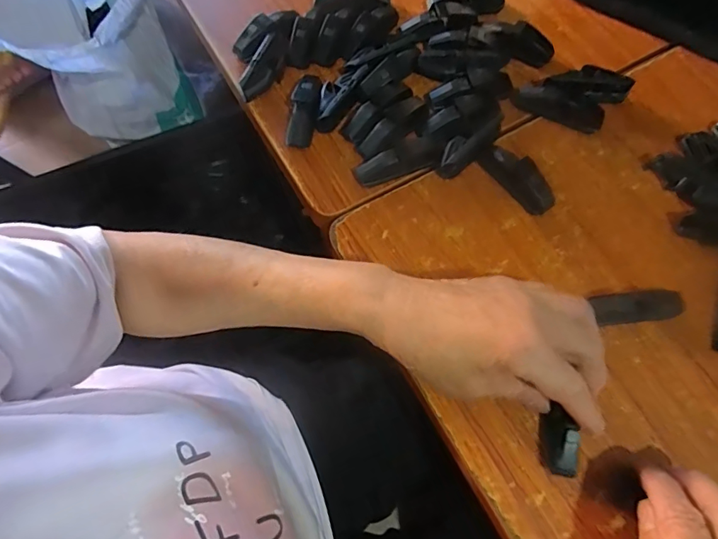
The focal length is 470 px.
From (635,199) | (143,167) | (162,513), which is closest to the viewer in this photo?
(162,513)

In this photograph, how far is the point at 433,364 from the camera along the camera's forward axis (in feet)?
0.916

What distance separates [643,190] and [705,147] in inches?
2.28

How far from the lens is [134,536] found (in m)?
0.209

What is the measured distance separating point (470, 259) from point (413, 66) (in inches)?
7.36

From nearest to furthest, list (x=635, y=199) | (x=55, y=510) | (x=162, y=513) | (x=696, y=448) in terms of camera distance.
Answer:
(x=55, y=510) < (x=162, y=513) < (x=696, y=448) < (x=635, y=199)

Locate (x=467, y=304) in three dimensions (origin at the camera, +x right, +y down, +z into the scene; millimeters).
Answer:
(64, 21, 278)

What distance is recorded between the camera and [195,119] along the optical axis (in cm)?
76.2

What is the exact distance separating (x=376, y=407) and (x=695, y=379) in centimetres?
25.6

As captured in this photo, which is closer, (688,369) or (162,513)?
(162,513)

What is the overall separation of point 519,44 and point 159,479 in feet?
1.448

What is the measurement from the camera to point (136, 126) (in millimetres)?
717

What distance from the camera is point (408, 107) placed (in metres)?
0.395

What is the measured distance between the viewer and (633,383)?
32.7 centimetres

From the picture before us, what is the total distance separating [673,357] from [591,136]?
0.192 meters

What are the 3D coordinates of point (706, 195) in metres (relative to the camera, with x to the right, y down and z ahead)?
(0.272, -0.058, 0.367)

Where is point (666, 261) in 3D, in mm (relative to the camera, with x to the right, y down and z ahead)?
(237, -6, 362)

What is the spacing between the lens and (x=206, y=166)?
0.809m

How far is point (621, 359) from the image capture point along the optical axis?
13.08 inches

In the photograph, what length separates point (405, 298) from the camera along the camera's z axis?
0.287 m

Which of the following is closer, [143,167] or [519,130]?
[519,130]

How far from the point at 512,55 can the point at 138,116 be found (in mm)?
531

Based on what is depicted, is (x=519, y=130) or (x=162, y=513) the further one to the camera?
(x=519, y=130)
